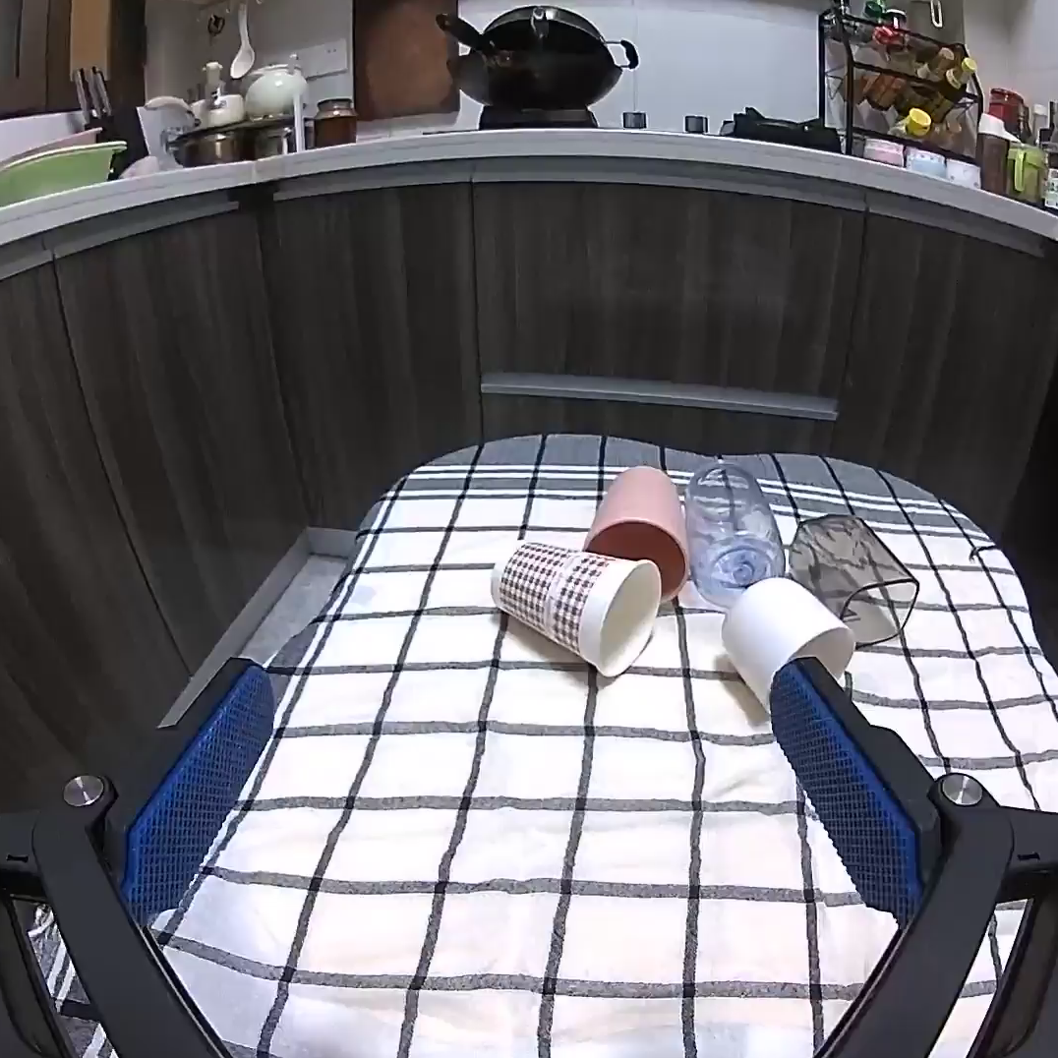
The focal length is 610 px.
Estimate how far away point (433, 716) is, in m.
0.332
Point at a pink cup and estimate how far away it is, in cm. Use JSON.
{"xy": [640, 522], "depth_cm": 39.0}
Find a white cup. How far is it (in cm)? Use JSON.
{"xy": [777, 620], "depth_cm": 31.5}
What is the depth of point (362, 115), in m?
1.239
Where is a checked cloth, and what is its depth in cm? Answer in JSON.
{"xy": [488, 869], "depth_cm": 24.6}
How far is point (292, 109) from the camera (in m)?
1.119
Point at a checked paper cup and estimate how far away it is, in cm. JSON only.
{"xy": [591, 603], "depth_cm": 33.4}
